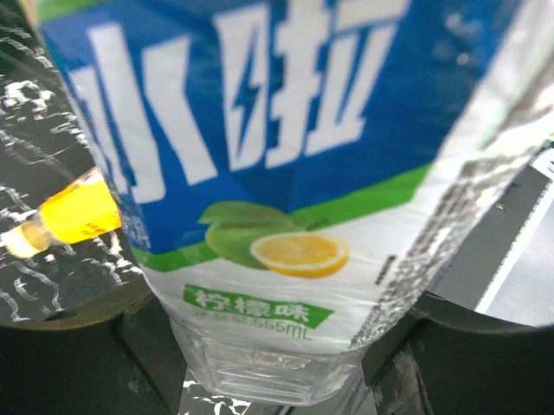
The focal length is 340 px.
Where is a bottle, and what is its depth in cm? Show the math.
Position in the image: (81, 212)
Edges: (45, 200), (75, 243)
Apparent span = sqrt((75 - 45)^2 + (243 - 200)^2) = 52 px
Real span: about 4.6 cm
Depth = focal length * real span / apparent span = 340 * 4.6 / 52 = 30.1 cm
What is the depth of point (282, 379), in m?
0.110
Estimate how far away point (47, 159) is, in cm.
34.4
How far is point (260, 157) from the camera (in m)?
0.051
